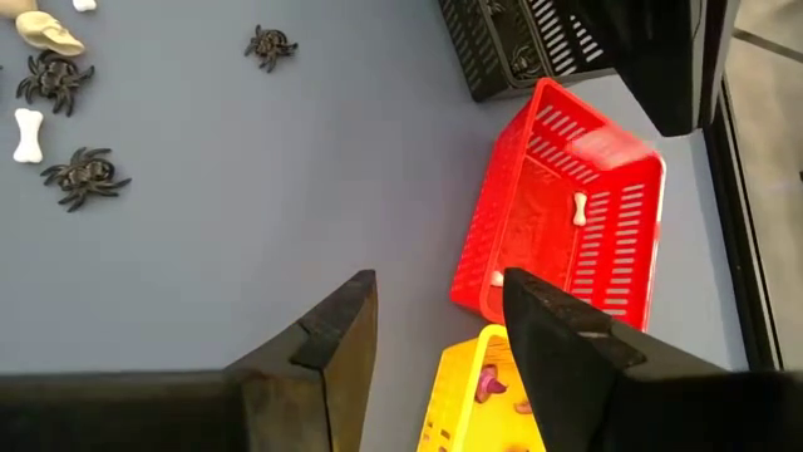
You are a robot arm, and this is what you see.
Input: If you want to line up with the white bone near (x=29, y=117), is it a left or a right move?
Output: Left, as far as I can tell.
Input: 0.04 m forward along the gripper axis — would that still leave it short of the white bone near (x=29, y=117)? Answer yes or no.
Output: yes
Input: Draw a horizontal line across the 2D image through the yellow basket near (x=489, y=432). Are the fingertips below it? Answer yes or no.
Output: No.
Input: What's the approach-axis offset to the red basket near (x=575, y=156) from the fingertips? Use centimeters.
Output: The red basket near (x=575, y=156) is 19.6 cm ahead.
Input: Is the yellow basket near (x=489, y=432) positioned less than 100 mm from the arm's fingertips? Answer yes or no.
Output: no
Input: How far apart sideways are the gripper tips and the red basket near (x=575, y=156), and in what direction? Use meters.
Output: That's 0.115 m to the right.
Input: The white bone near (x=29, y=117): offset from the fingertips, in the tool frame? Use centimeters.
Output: The gripper should go 18.2 cm to the left, 3.6 cm up and 9.6 cm forward.
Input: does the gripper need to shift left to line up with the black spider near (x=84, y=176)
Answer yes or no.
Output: yes
